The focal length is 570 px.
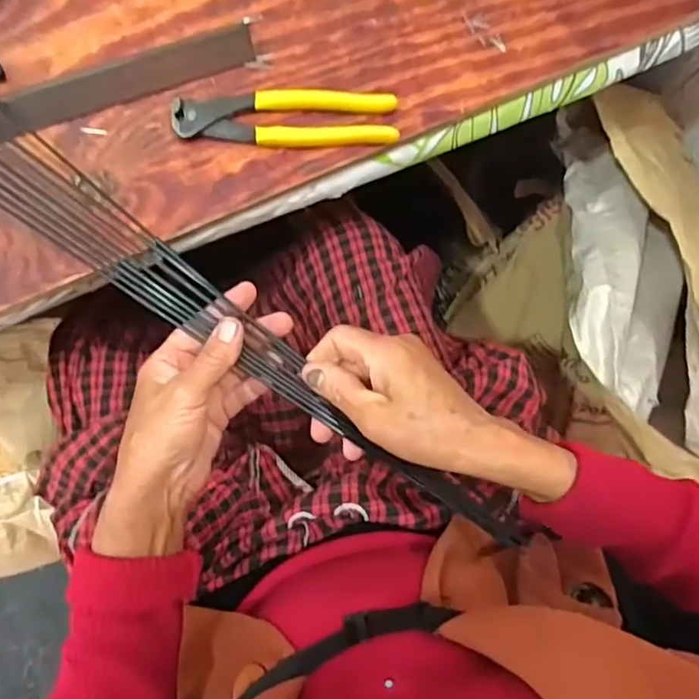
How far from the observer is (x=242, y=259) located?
0.800 m

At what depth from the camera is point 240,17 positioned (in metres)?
0.435

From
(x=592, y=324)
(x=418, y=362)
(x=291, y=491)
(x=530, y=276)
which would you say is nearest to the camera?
(x=418, y=362)

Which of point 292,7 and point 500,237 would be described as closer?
point 292,7

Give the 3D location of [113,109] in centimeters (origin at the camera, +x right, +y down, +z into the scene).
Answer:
(-17.8, -18.2, 42.1)

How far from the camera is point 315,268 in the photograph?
585 mm

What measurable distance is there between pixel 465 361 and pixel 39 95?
42.8cm

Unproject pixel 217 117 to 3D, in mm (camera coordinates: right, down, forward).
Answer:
(-98, -173, 417)

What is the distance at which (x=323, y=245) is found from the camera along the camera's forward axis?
58.5 centimetres

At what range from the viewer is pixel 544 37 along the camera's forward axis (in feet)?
1.502

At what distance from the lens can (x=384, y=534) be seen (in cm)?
46.0

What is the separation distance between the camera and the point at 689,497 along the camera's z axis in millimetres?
345

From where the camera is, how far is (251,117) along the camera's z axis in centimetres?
42.3

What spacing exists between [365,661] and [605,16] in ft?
1.657

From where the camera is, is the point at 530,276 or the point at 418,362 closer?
the point at 418,362

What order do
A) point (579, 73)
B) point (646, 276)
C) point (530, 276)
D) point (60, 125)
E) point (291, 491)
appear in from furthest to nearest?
point (530, 276)
point (646, 276)
point (291, 491)
point (579, 73)
point (60, 125)

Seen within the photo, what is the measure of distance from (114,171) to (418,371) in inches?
10.53

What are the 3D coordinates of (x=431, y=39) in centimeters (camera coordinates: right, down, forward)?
(6.4, -24.6, 45.0)

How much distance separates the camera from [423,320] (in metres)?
0.573

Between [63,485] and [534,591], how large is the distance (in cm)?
44.3

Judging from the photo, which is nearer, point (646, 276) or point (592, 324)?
point (592, 324)

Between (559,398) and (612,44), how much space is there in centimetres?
63.4

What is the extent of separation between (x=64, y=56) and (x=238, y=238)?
1.248 feet
